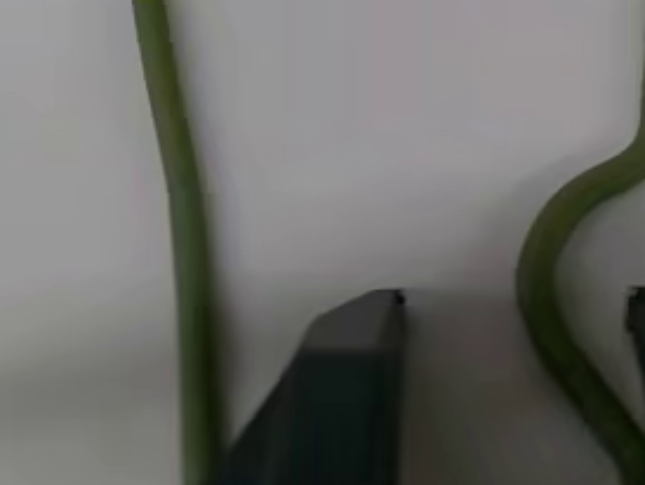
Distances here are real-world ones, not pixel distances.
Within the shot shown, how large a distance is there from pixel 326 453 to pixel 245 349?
0.038m

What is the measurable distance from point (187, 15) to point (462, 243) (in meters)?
0.044

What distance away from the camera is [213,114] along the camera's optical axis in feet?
0.368

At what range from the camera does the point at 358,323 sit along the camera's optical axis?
0.277ft

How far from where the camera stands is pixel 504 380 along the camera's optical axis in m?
0.099

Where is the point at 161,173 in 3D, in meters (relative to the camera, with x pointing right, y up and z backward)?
(-0.018, 0.008, -0.111)

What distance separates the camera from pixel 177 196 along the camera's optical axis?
10.8 cm

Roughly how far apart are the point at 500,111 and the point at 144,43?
1.69 inches

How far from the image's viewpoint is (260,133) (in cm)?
11.1

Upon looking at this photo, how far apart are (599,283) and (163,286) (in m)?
0.049

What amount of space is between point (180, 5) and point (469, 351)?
0.181 feet

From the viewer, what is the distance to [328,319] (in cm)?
8.5

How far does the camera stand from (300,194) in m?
0.109

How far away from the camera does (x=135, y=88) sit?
0.114m

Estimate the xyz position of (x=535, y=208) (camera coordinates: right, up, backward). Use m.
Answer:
(0.025, 0.004, -0.105)

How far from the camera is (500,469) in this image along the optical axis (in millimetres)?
96

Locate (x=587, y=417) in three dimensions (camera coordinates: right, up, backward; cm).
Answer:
(2.8, -1.8, -9.5)
